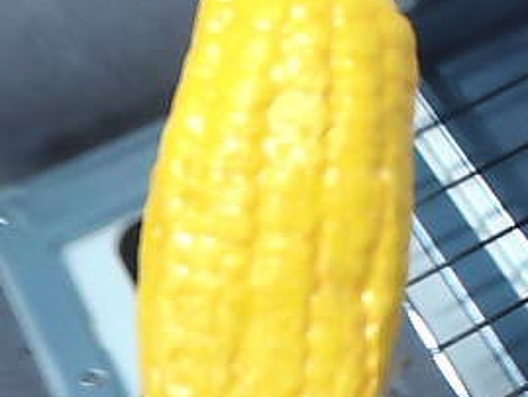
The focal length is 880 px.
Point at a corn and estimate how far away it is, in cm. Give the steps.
Pixel: (279, 205)
Opposite edges: (140, 313), (396, 332)
Apparent size = √((396 - 140)² + (332 - 313)²) = 257 px
Physical size ≈ 3.4 cm
Depth = focal length × physical size / apparent size = 880 × 3.4 / 257 = 11.6 cm
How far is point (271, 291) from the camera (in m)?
0.110
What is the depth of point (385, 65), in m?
0.114
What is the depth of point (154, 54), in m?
0.408
